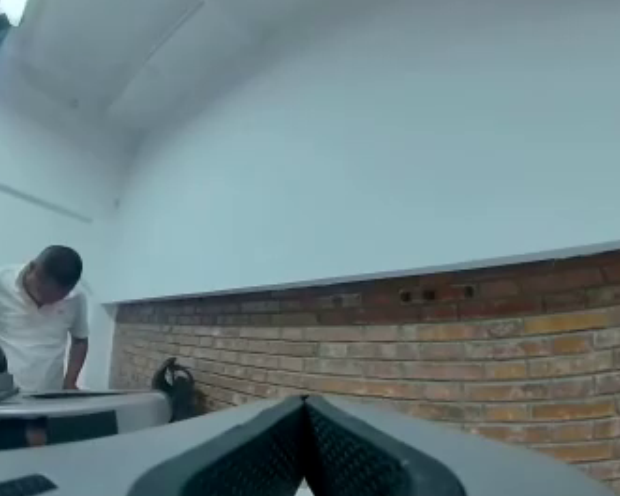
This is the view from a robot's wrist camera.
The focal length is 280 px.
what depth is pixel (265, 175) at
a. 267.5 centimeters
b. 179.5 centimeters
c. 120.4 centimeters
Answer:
c. 120.4 centimeters
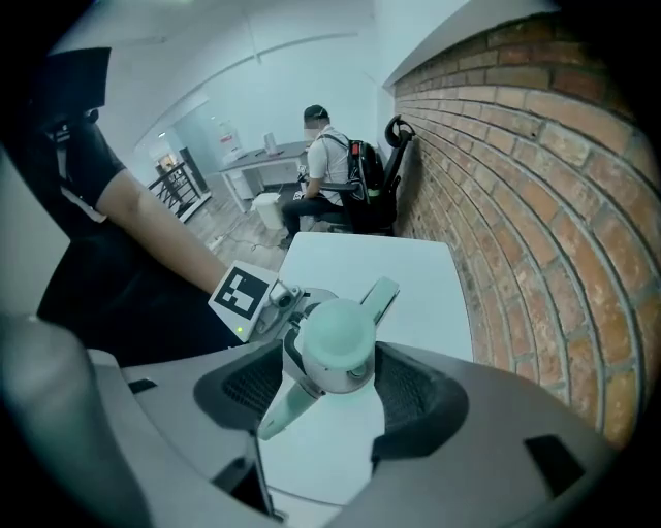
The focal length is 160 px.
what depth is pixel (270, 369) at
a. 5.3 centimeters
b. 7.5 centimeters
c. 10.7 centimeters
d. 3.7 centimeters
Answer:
b. 7.5 centimeters
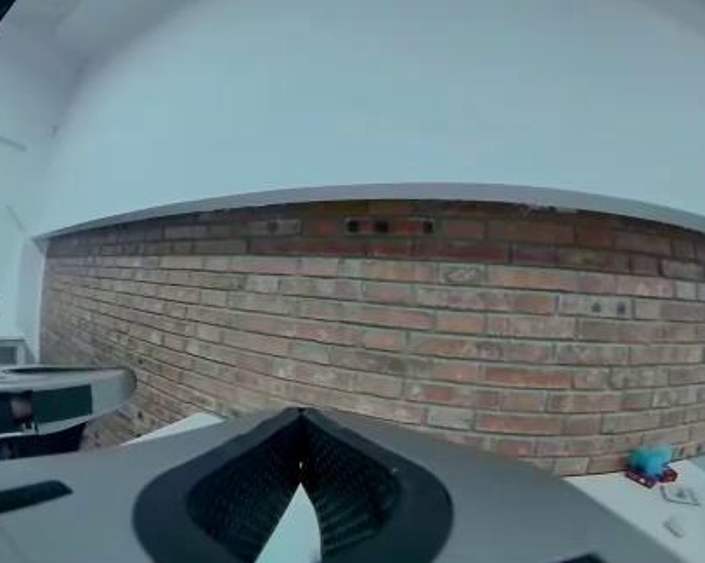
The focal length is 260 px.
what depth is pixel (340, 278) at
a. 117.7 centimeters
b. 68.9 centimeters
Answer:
b. 68.9 centimeters
